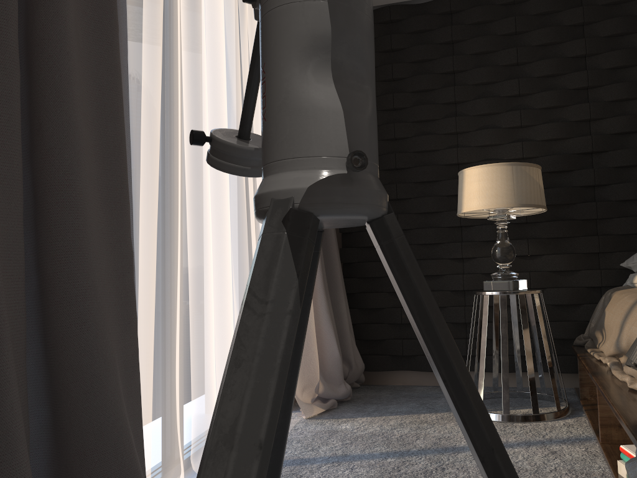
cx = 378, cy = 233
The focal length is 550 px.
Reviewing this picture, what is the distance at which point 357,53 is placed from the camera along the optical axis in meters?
0.41

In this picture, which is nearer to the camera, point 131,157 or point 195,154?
point 131,157

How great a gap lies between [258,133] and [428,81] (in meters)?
1.51

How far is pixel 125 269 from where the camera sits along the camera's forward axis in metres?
1.01

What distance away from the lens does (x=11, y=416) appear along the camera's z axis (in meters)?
0.70

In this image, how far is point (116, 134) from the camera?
1.03 meters

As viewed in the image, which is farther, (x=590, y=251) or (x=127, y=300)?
(x=590, y=251)

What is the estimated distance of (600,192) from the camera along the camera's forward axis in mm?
3255

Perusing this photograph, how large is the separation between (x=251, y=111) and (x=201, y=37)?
136cm

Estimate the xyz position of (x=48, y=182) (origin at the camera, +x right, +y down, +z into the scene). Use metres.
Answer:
(-0.53, -0.08, 0.87)

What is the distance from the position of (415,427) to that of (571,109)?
2.08 meters

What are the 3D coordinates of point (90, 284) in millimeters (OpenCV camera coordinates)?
(-464, 81, 881)

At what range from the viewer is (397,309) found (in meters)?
3.47

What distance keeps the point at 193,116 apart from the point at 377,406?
1.89 m

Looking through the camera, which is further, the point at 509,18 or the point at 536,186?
the point at 509,18

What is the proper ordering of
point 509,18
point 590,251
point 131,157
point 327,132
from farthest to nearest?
point 509,18, point 590,251, point 131,157, point 327,132

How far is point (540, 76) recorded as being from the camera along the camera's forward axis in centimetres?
337

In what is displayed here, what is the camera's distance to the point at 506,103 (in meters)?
3.42

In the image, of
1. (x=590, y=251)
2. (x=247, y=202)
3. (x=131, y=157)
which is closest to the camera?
(x=131, y=157)

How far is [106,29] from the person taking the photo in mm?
1045

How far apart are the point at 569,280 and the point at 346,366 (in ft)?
4.69

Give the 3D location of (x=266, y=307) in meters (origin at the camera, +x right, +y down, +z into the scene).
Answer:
(-0.07, 0.05, 0.34)

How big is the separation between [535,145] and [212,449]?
3.28 meters
